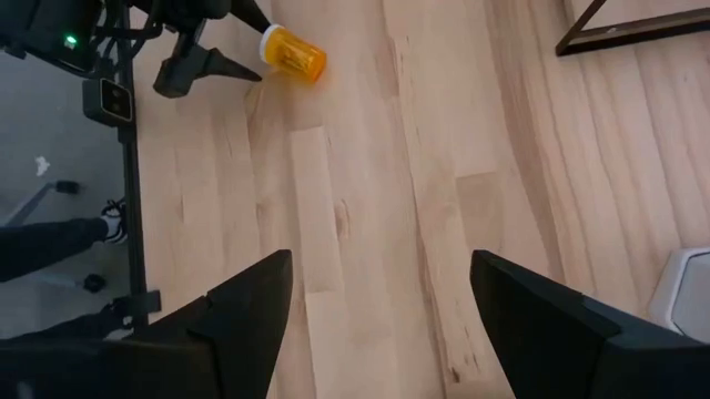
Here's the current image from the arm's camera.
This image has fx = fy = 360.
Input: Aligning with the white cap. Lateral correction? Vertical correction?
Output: Go 4 inches to the left and 4 inches up.
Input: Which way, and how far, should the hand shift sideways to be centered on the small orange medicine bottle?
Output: About 3 inches to the left, I think.
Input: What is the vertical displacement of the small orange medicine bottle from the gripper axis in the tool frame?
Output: Around 3 inches up, I think.
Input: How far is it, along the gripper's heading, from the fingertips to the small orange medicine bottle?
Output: Approximately 13 inches.
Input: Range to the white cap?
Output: It's about 16 inches away.
